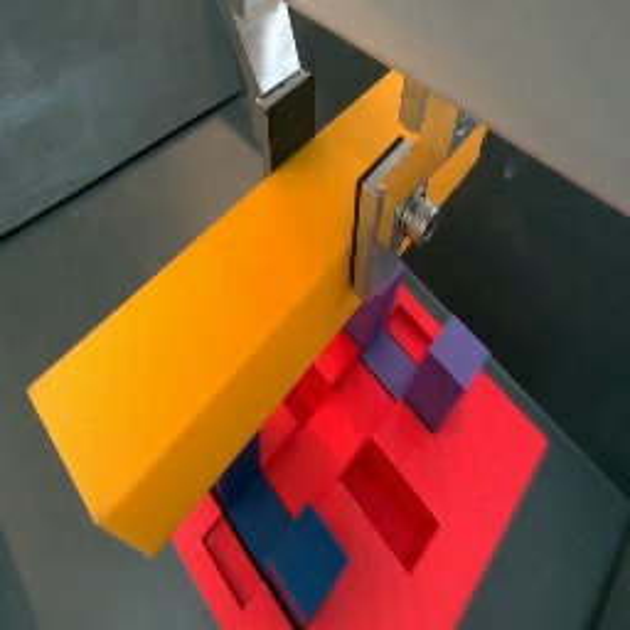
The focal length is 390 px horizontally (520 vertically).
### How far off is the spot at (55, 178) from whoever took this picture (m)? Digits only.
0.397

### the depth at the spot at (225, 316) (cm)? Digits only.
11.0

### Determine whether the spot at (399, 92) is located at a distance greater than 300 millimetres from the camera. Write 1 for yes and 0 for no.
0

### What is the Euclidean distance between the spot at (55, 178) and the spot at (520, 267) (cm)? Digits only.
45.7

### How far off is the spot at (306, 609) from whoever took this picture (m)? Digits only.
0.181

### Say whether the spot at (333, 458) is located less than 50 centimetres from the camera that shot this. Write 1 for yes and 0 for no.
1

